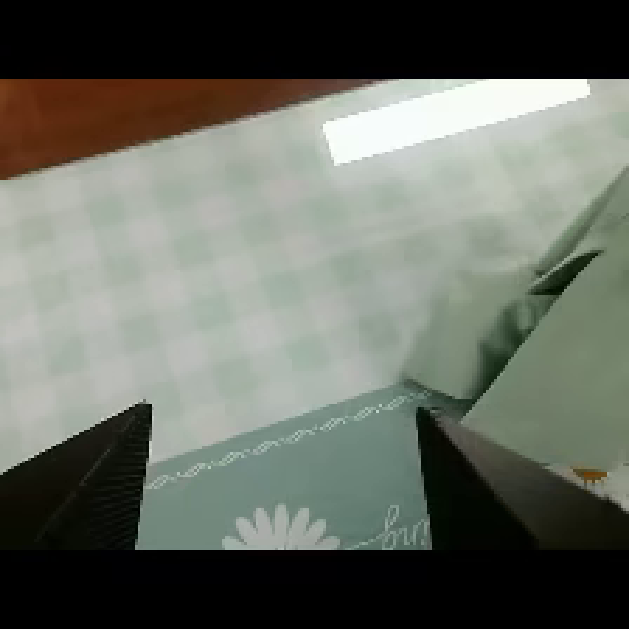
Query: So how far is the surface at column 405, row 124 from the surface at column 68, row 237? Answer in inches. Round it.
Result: 16 inches
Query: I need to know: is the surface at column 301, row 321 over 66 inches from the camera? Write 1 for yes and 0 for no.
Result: 0
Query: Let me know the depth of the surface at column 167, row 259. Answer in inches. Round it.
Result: 28 inches
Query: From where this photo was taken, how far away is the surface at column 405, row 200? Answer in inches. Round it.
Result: 30 inches
